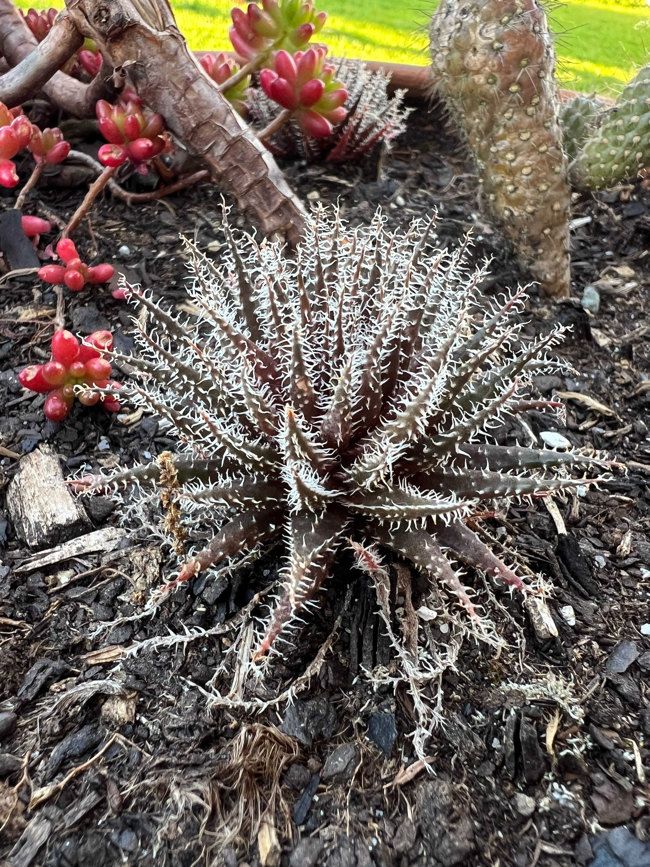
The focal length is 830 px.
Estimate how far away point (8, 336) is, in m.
0.323
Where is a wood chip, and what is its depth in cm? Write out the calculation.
Pixel: (76, 548)
Edges: (16, 570), (126, 531)
Apparent size = sqrt((126 - 16)^2 + (570 - 531)^2) = 117 px
Actual size: about 3.7 cm
Distance = focal length * actual size / apparent size = 830 * 3.7 / 117 = 26.2 cm
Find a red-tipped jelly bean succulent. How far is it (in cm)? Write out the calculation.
Pixel: (73, 374)
Edges: (39, 393), (112, 348)
Apparent size = sqrt((112 - 39)^2 + (393 - 348)^2) = 86 px
Actual size: about 2.9 cm
Distance = focal length * actual size / apparent size = 830 * 2.9 / 86 = 28.0 cm
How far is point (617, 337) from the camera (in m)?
0.341
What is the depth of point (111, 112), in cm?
32.1
